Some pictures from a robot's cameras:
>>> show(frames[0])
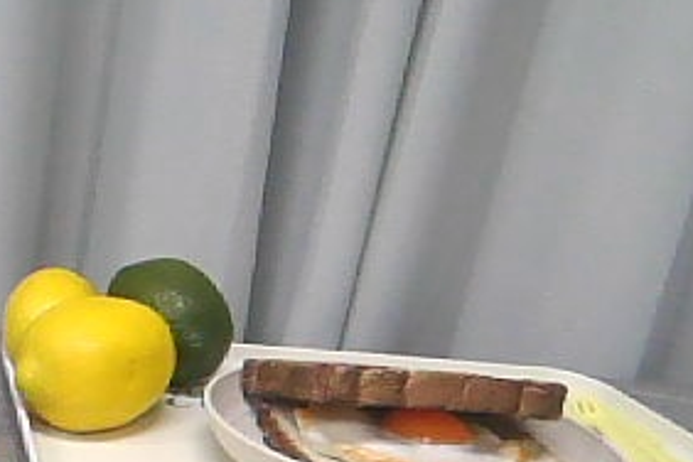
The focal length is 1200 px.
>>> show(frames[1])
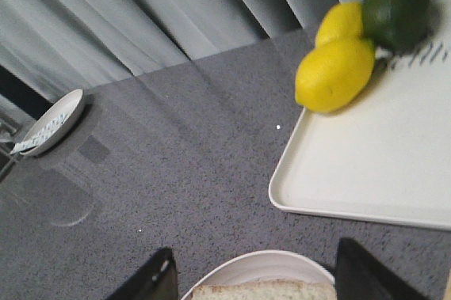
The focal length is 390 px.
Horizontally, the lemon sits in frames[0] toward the left.
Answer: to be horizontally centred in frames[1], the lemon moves left.
